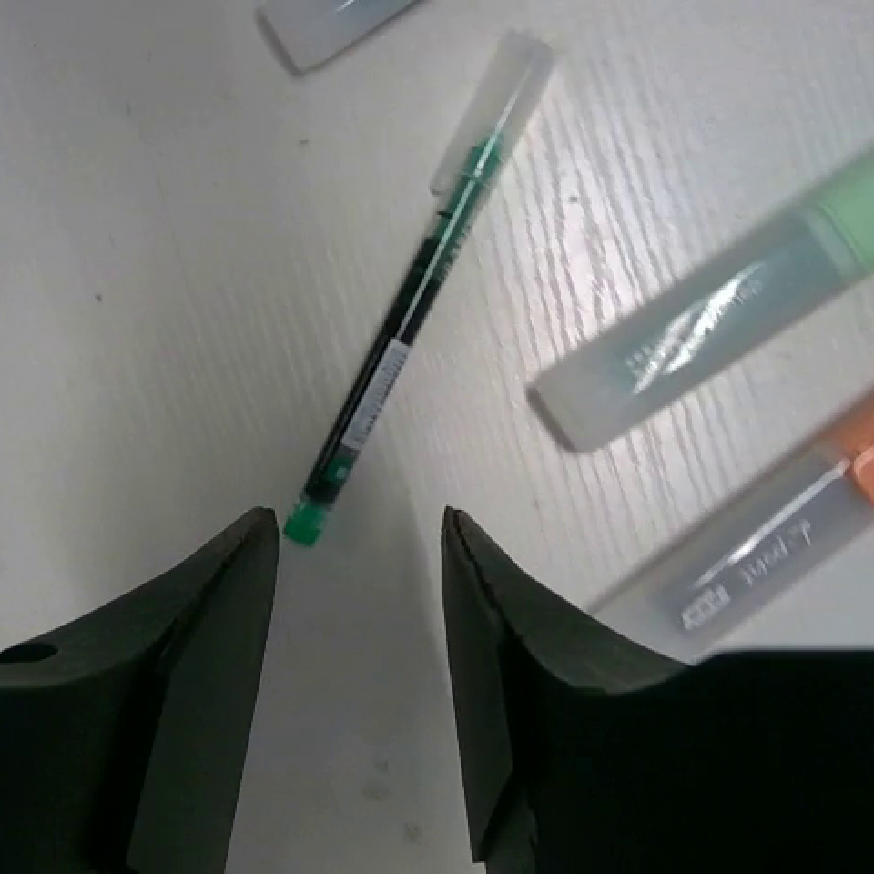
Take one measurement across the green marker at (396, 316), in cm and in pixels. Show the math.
Actual span ≈ 14.2 cm
Endpoints: (287, 535), (535, 40)
Span in the image = √((535 - 287)² + (535 - 40)²) = 554 px
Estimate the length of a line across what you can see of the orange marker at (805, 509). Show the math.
Actual span ≈ 2.3 cm
Endpoints: (776, 471), (837, 551)
Span in the image = √((837 - 776)² + (551 - 471)²) = 101 px
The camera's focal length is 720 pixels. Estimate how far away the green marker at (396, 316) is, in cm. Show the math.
Depth = focal length · actual span / span in the image = 720 · 14.2 / 554 = 18.5 cm
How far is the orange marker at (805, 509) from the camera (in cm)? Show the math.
Depth = focal length · actual span / span in the image = 720 · 2.3 / 101 = 16.4 cm
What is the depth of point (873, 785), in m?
0.030
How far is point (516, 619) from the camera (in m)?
0.090
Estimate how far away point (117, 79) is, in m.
0.189
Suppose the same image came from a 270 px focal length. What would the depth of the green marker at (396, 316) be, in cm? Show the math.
Depth = focal length · actual span / span in the image = 270 · 14.2 / 554 = 6.9 cm
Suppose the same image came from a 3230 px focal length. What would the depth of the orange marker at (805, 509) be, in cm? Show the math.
Depth = focal length · actual span / span in the image = 3230 · 2.3 / 101 = 73.6 cm
